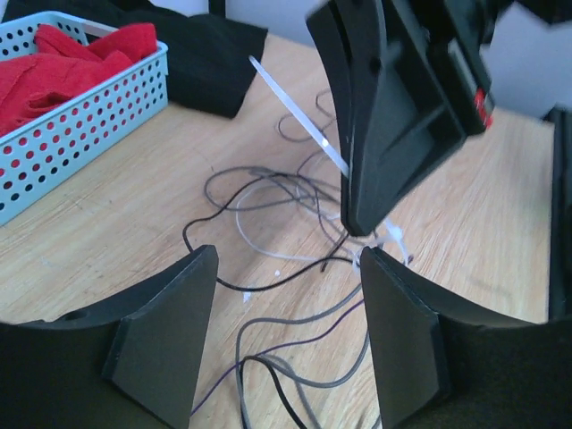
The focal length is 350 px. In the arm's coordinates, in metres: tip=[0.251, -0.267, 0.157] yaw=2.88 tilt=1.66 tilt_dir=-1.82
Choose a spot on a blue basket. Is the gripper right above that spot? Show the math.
Blue basket: pixel (52, 147)
Spot straight below the gripper: (265, 386)
Error right in the picture ≈ -0.222 m
Error up in the picture ≈ 0.198 m
Picture right, in the arm's axes = (cos(yaw), sin(yaw)) = (cos(2.88), sin(2.88)) = (-0.966, 0.259)
Picture up, in the arm's axes = (-sin(yaw), cos(yaw)) = (-0.259, -0.966)
Move = error right × picture right + error up × picture up = -0.222 × (-0.966, 0.259) + 0.198 × (-0.259, -0.966) = (0.163, -0.249) m
Goal = tip + move = (0.251, -0.267) + (0.163, -0.249) = (0.414, -0.516) m
Length of the move = √(0.163² + (-0.249)²) = 0.298 m
Lined up (within 0.02 m)? 0.298 ≥ 0.02, so no
